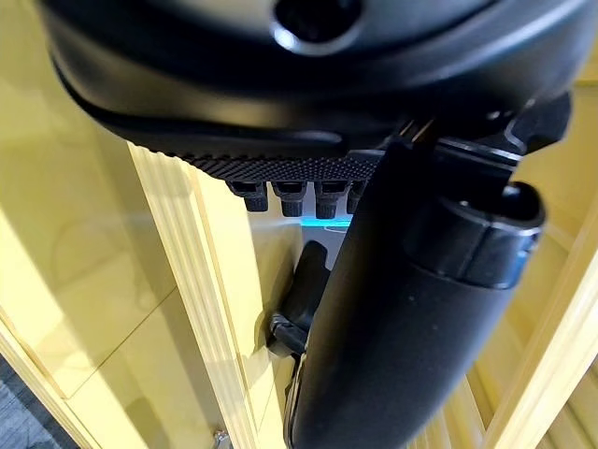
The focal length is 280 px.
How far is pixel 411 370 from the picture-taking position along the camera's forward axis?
70 millimetres

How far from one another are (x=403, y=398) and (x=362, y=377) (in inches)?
0.47

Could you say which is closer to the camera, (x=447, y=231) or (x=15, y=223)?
(x=447, y=231)

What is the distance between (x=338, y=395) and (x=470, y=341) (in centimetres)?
3.8

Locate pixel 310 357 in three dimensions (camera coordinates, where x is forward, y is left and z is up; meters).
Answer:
(0.091, 0.001, -0.039)

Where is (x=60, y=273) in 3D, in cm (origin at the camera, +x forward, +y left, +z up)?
(52.8, 47.3, -7.0)

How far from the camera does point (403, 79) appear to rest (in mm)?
47

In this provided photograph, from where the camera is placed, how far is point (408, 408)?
2.99 inches

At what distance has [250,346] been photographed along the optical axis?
45.6 centimetres

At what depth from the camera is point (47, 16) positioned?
0.145 feet

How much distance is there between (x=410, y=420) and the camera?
0.078 metres

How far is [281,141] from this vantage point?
6.2 cm

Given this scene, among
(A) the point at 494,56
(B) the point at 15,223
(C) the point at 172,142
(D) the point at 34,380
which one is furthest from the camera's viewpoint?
(D) the point at 34,380

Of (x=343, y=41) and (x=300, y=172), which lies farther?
(x=300, y=172)

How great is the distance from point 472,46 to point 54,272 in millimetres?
697

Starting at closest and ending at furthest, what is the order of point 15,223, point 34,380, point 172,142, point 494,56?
point 494,56 < point 172,142 < point 15,223 < point 34,380

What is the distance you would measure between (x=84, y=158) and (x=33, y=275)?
231 mm

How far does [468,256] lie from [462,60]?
34 millimetres

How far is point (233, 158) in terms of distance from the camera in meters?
0.073

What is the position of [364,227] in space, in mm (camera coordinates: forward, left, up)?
(68, -12, 2)

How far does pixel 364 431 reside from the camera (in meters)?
0.084

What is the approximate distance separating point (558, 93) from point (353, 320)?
0.198ft
